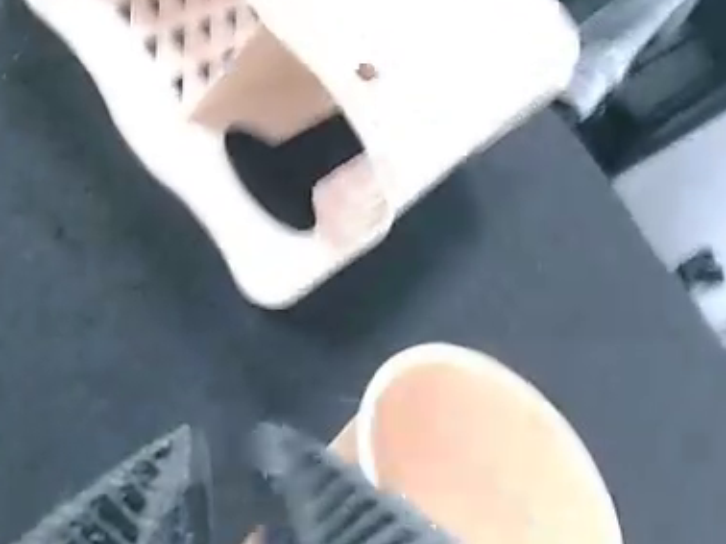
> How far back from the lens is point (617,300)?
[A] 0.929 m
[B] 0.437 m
B
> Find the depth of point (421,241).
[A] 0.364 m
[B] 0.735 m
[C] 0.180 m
A
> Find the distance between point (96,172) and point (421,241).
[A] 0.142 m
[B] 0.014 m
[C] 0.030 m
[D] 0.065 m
A
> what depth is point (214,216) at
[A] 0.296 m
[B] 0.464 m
A
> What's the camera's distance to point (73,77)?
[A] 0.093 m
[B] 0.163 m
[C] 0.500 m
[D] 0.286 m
D
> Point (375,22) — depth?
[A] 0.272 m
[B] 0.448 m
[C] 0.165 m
A
